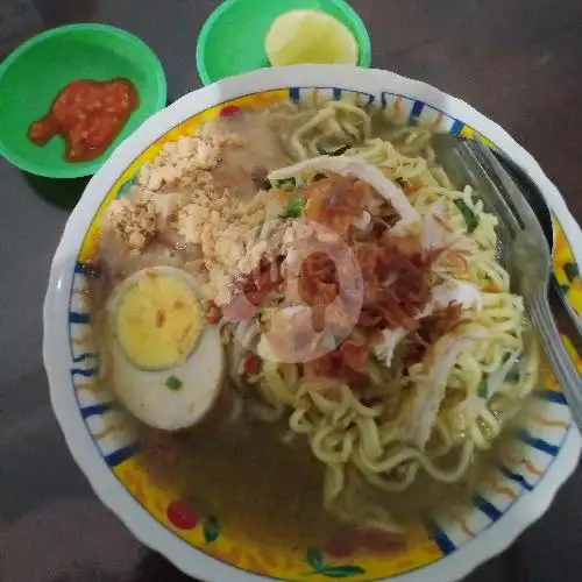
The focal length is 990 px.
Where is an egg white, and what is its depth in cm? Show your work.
Pixel: (154, 382)
Edges: (139, 271), (183, 427)
Size in the image = √((183 - 139)² + (427 - 271)²) = 162 px
Real size ≈ 5.4 cm
Distance = focal length · real size / size in the image = 990 · 5.4 / 162 = 33.0 cm
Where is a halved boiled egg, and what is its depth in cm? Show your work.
Pixel: (163, 348)
Edges: (148, 268), (178, 428)
Size in the image = √((178 - 148)² + (428 - 268)²) = 163 px
Real size ≈ 5.4 cm
Distance = focal length · real size / size in the image = 990 · 5.4 / 163 = 32.8 cm
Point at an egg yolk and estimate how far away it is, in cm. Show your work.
Pixel: (158, 321)
Edges: (147, 368), (169, 276)
Size in the image = √((169 - 147)² + (368 - 276)²) = 95 px
Real size ≈ 3.1 cm
Distance = focal length · real size / size in the image = 990 · 3.1 / 95 = 32.3 cm
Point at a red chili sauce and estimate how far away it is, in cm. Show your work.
Pixel: (86, 116)
Edges: (36, 143), (136, 91)
Size in the image = √((136 - 36)² + (143 - 91)²) = 113 px
Real size ≈ 4.4 cm
Distance = focal length · real size / size in the image = 990 · 4.4 / 113 = 38.5 cm
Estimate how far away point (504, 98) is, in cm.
40.2
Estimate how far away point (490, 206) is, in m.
0.347
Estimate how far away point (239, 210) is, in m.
0.348
